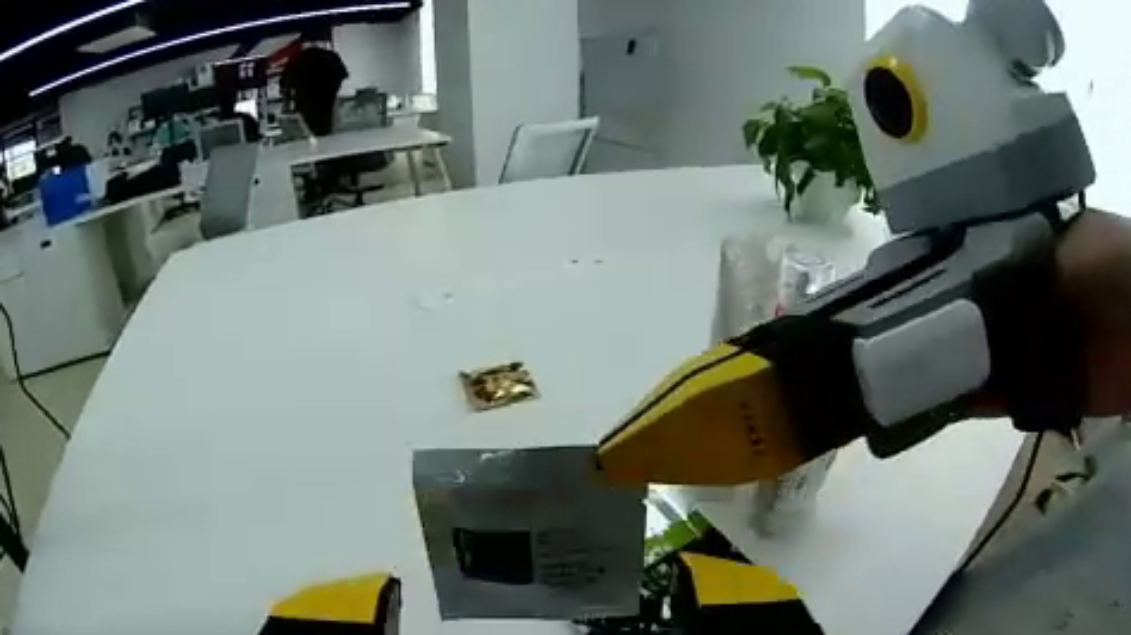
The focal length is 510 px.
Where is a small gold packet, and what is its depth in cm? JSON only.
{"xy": [497, 385], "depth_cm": 46.4}
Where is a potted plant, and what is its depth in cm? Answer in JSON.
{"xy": [805, 144], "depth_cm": 84.8}
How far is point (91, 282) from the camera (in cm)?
183.7
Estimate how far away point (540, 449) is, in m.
0.129
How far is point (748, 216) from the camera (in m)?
0.967
